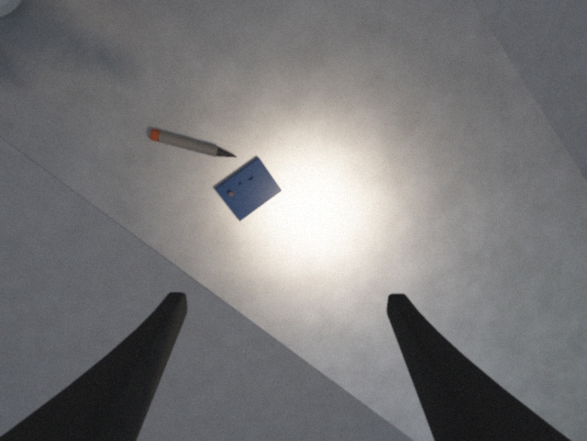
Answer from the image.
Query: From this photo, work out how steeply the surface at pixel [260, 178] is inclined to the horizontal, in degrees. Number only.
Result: 0
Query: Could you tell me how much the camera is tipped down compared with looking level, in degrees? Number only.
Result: 71
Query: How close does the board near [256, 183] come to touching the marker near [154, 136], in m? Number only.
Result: 0.018
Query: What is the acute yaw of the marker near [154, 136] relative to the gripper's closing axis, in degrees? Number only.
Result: 15
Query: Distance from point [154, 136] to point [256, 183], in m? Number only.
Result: 0.139
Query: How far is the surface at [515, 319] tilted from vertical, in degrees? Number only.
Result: 90
